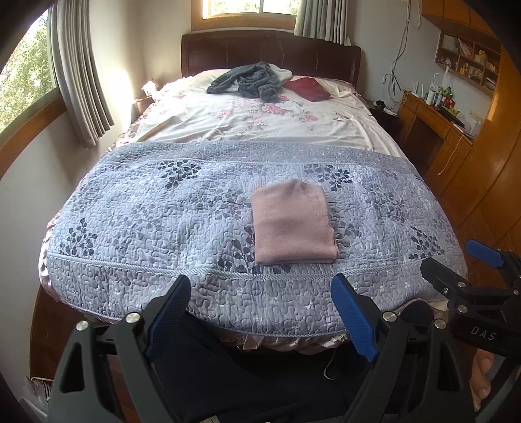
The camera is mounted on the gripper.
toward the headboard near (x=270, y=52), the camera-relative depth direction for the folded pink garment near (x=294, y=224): farther
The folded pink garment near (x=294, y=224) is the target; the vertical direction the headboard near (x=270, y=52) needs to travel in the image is down.
